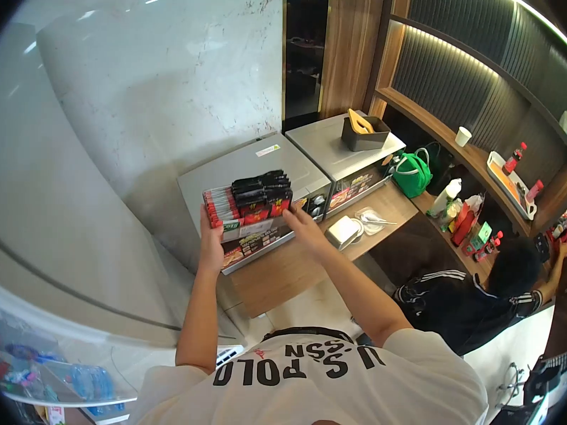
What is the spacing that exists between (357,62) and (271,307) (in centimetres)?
116.5

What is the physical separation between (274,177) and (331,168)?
351 mm

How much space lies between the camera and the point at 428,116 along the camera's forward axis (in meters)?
0.831

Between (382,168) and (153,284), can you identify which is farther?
(382,168)

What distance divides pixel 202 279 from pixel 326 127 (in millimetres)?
880

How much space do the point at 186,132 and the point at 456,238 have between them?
1366 millimetres

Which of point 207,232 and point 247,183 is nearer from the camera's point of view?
point 207,232

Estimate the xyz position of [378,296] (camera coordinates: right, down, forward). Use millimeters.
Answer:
(198, 174, 397)

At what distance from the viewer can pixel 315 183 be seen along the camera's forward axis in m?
0.753

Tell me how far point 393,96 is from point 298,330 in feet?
3.772

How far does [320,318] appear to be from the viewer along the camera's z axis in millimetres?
1584

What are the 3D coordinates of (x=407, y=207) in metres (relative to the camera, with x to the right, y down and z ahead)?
(0.680, -0.028, 1.053)

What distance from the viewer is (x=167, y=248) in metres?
1.019

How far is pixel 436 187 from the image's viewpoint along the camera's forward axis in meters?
1.073

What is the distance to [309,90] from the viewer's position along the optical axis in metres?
1.705

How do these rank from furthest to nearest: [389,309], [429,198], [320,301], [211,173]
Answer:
1. [211,173]
2. [320,301]
3. [429,198]
4. [389,309]

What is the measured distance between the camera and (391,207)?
1.023 metres

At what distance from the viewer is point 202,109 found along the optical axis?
684mm

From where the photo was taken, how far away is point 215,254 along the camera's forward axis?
432mm

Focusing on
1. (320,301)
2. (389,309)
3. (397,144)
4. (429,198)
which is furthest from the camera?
(320,301)

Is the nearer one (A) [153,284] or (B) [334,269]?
(B) [334,269]

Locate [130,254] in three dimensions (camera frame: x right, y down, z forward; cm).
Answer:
(-48.2, 13.2, 55.3)

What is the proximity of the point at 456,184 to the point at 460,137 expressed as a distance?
0.283m
